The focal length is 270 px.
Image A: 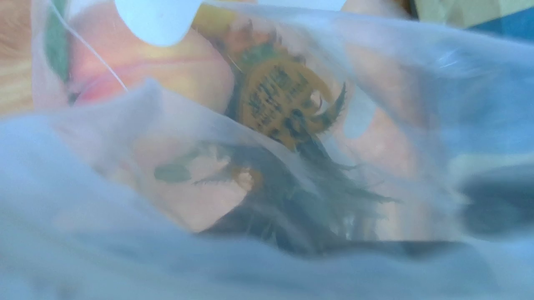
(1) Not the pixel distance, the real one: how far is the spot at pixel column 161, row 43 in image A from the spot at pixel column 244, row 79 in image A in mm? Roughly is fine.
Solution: 77 millimeters
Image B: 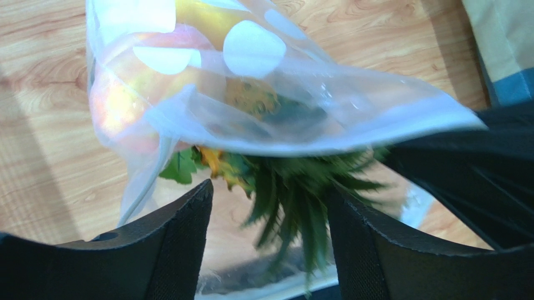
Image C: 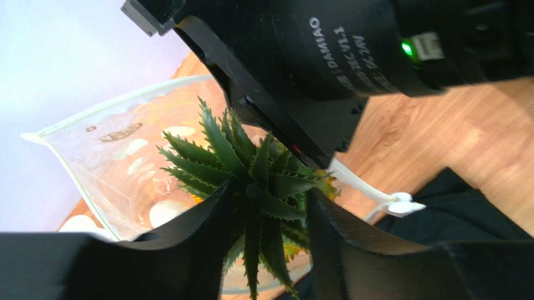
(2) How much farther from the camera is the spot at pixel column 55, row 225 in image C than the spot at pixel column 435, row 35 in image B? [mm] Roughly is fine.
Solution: 203 millimeters
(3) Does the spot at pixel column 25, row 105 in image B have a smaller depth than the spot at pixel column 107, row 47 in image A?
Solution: No
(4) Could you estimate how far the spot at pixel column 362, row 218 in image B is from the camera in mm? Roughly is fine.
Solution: 94 millimeters
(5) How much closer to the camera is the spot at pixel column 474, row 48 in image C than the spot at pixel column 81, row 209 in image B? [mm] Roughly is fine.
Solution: 213 millimeters
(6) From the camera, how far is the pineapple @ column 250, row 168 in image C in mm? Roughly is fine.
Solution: 135 millimeters
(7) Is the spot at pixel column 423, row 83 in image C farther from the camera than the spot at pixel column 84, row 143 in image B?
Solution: No
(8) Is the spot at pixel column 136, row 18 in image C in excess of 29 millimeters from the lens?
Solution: Yes
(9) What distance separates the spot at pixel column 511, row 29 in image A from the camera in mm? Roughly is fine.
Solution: 279 millimeters
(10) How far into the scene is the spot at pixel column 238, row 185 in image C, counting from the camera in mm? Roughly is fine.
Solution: 136 millimeters
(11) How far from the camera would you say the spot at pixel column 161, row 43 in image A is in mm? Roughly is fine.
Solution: 234 millimeters
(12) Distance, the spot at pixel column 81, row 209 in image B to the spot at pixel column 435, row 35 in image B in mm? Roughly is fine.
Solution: 439 millimeters
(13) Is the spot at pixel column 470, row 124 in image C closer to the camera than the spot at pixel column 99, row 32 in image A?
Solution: No
